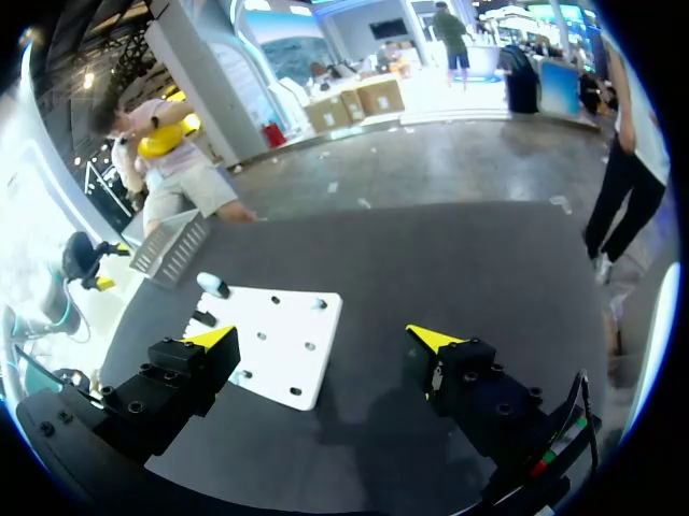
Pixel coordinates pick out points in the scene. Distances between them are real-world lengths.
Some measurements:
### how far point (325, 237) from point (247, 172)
3.438 m

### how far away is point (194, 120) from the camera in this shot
2.967 m

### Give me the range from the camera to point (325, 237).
0.401 m

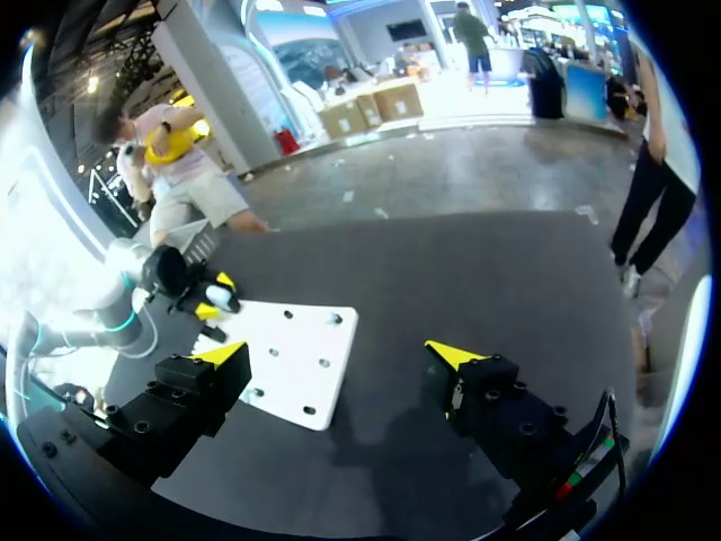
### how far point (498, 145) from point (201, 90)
3.919 m

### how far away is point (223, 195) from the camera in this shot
1.029 m

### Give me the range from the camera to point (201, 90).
2.357 m

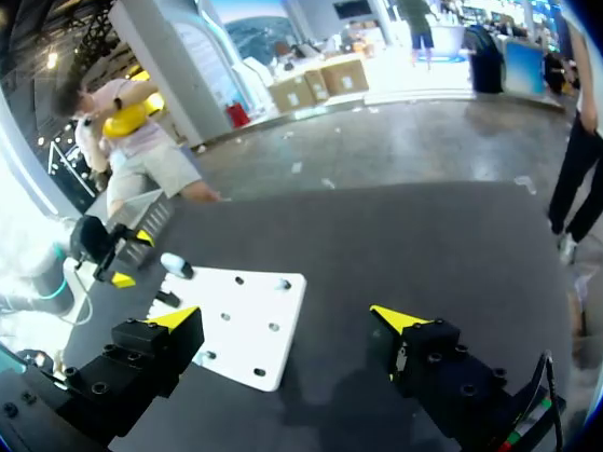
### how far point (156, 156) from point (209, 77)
2.636 m

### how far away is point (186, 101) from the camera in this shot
2.894 m

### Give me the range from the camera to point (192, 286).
0.364 m

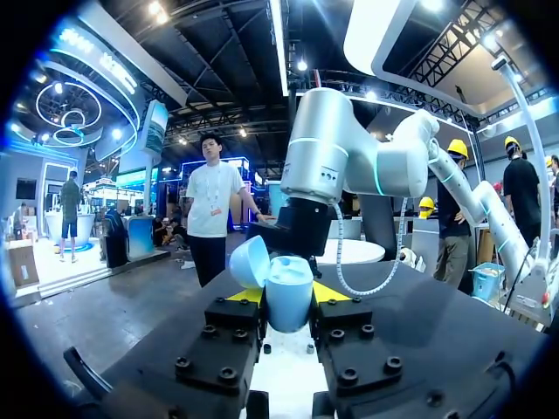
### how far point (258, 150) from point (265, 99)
1.873 m

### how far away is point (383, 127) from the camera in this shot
4.131 m

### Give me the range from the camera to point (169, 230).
3.632 m

